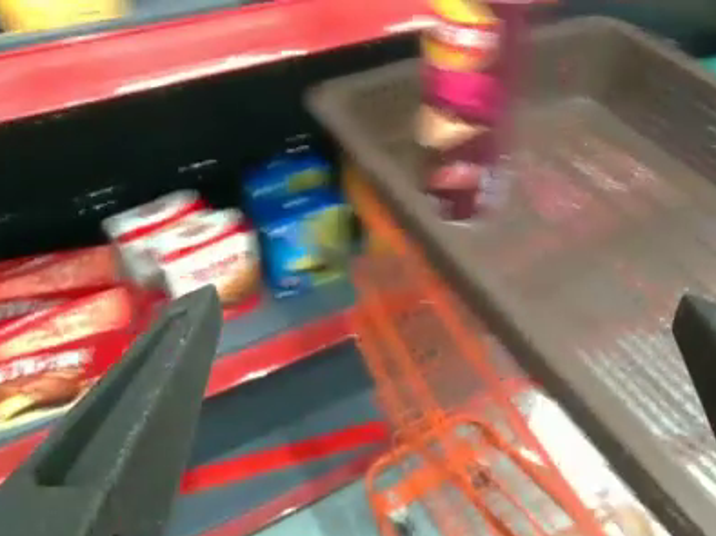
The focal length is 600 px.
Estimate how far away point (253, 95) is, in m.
0.743
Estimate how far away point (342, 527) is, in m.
1.064
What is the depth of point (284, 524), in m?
1.066
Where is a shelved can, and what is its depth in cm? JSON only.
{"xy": [475, 39], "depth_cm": 39.3}
